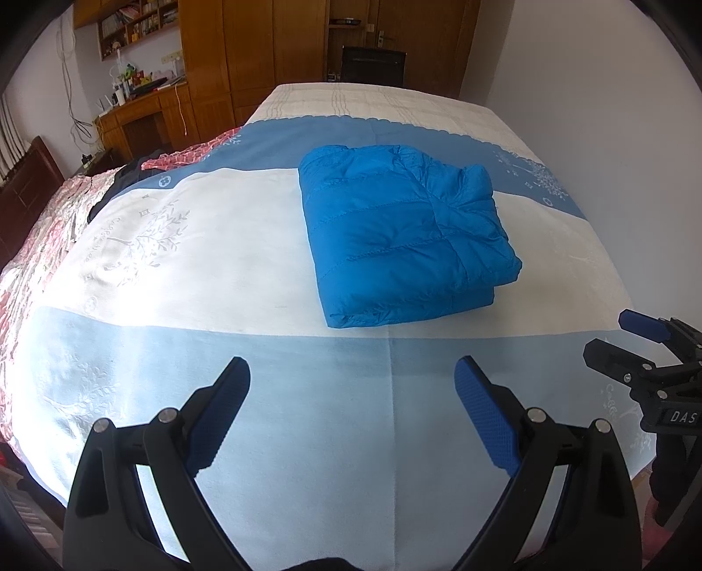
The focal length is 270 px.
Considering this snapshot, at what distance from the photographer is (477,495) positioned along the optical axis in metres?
0.19

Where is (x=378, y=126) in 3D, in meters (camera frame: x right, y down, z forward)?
(0.068, -0.443, 0.632)

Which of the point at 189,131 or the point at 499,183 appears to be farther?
the point at 189,131

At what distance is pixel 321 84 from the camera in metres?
0.91

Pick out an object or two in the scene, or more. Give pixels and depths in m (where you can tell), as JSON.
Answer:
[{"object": "pink floral quilt", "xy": [40, 229]}, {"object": "blue quilted puffer jacket", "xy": [404, 233], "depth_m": 0.255}, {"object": "bed", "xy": [220, 264], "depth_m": 0.338}]

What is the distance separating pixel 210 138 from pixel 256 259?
2.19m

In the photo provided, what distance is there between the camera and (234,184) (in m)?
0.44

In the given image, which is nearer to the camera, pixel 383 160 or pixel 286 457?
pixel 286 457

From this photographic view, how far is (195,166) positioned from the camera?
485 mm

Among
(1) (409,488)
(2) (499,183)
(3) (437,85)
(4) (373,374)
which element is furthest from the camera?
(3) (437,85)

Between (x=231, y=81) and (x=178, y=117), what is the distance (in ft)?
1.89

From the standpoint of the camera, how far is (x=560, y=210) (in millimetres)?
517

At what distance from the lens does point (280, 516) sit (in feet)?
0.58

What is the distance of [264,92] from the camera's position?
5.096 feet

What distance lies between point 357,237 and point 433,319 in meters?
0.13

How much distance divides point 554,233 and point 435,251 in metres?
0.42

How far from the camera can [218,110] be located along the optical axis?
1600mm

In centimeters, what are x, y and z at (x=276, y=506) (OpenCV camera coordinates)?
(-7.1, 19.9, 18.1)
